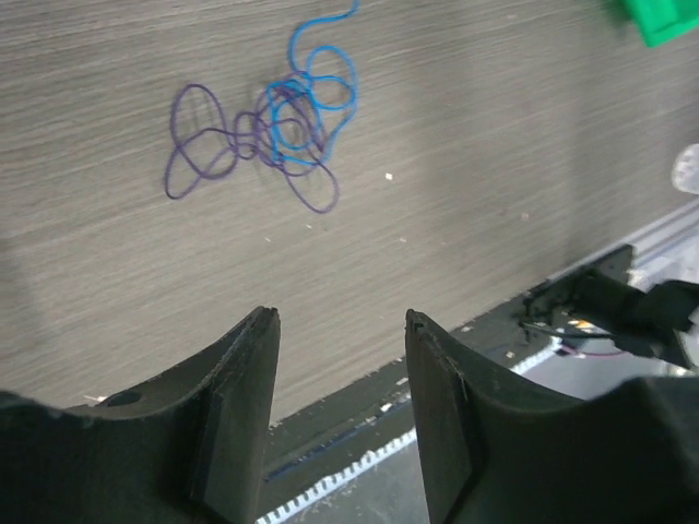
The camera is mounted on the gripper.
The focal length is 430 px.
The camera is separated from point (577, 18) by 39.5 cm.
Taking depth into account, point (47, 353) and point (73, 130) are 14.6 cm apart.
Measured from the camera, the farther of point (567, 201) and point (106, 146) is point (567, 201).
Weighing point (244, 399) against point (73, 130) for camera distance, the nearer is point (244, 399).
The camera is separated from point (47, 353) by 28.0 cm.
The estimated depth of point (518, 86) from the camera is 39.1 cm.
